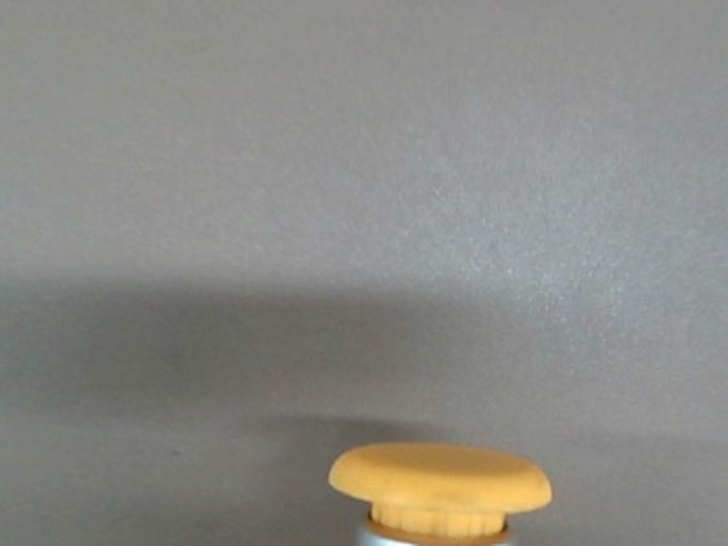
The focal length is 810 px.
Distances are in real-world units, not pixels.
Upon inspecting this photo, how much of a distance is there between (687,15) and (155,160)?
0.469ft

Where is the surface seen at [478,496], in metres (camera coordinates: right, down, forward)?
(0.019, 0.037, 0.131)

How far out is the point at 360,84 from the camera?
0.697 ft

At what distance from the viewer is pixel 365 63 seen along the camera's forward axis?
0.697 feet

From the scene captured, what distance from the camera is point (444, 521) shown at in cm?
13.3

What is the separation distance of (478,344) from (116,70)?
11.5 cm

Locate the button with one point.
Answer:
(440, 480)

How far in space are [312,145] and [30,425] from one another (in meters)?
0.102

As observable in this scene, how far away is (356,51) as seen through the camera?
21.3 centimetres

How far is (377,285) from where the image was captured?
21.1 centimetres

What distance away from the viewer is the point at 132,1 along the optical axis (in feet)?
0.711

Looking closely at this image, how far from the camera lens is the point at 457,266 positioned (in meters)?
0.210

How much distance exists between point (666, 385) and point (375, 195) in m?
0.092

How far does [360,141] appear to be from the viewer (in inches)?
8.36

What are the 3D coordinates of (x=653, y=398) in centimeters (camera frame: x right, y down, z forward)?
(7.7, 3.3, 20.6)
